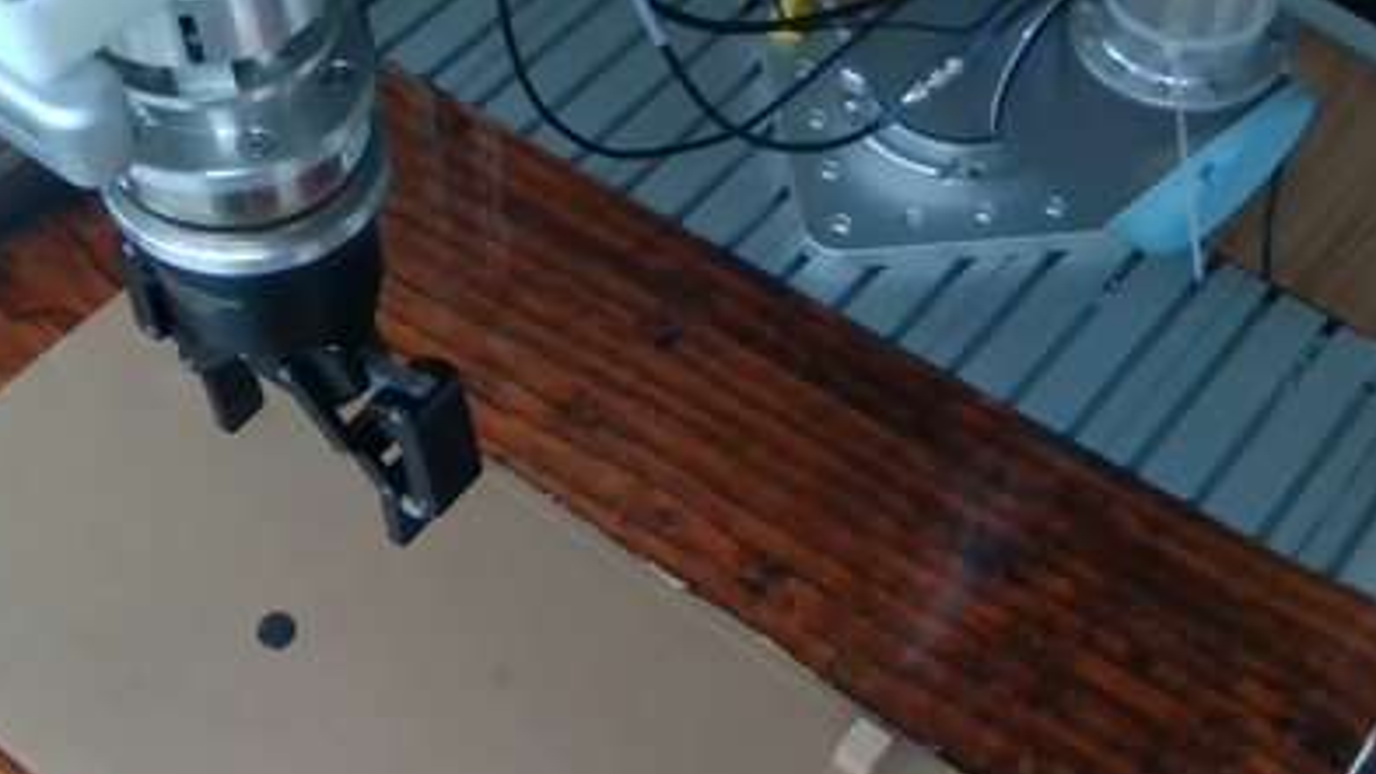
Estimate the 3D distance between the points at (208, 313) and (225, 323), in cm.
0.6
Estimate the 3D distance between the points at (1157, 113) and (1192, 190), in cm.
4.7
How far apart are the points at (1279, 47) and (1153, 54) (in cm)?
7.0
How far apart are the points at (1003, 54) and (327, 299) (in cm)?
53.6
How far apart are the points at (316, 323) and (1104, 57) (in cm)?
50.6
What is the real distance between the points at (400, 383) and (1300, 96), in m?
0.570
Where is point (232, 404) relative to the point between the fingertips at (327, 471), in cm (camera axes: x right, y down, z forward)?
-3.8, -2.7, 0.0
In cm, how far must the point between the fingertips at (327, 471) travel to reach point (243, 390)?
4.7
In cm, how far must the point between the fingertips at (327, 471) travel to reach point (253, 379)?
4.8
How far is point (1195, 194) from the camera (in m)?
0.856
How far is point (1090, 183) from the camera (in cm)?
89.9
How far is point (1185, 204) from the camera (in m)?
0.862
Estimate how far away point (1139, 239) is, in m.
0.897
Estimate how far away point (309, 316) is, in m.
0.524
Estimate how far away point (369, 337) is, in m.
0.555
